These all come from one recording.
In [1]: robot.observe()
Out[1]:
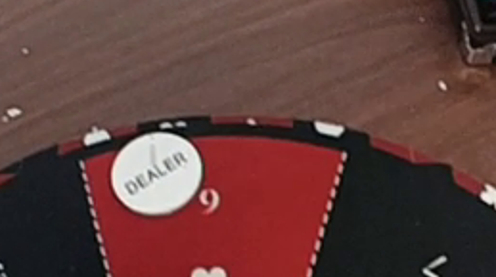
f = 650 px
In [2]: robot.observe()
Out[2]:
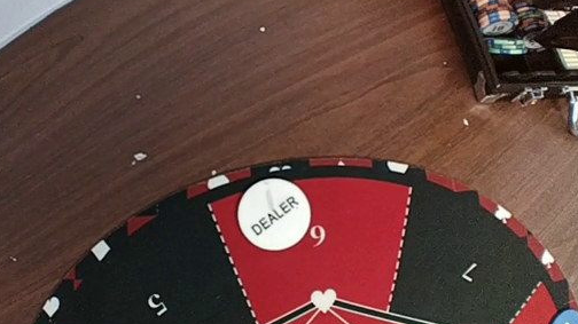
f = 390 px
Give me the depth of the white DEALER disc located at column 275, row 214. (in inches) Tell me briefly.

Estimated at 10 inches.

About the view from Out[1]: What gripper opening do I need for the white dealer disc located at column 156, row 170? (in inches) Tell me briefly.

2 inches

